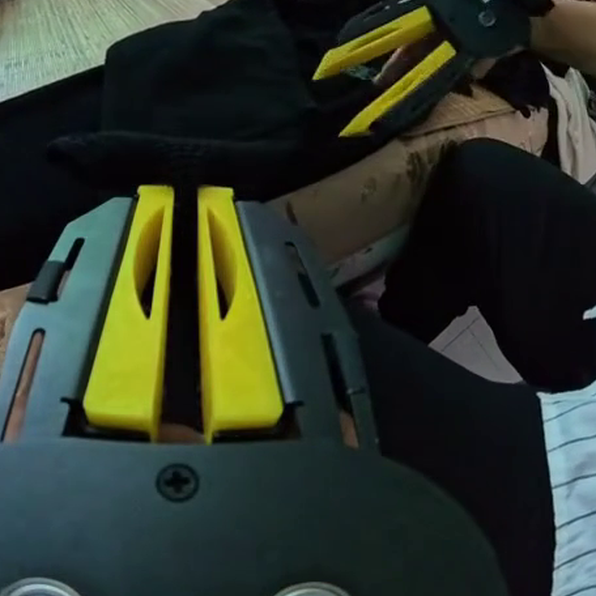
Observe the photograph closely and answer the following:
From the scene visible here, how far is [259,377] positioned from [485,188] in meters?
0.63

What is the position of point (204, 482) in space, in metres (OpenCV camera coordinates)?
(-0.012, 0.029, 0.055)

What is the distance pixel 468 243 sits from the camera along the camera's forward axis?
0.64m

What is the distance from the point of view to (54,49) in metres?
0.46

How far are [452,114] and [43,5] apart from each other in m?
1.00

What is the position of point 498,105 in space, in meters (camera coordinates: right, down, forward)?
(0.530, -0.420, 0.795)

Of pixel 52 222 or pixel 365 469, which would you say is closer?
pixel 365 469

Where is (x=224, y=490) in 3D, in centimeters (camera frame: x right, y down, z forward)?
(-0.9, 3.0, 5.5)

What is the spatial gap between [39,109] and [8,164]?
0.11 metres

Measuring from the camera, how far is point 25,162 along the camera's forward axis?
0.975ft

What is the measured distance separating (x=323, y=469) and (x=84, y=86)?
51.6 cm

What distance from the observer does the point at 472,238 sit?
626mm

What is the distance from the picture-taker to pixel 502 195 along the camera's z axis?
567 mm

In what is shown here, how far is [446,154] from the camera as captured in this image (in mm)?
627

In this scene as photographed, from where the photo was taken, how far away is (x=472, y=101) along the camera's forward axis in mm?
738

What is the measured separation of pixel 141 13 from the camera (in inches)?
24.66

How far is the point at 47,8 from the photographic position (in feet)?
1.82

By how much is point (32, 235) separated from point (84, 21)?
2.086 feet

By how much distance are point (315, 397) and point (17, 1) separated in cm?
114.1

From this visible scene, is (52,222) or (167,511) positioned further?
(52,222)
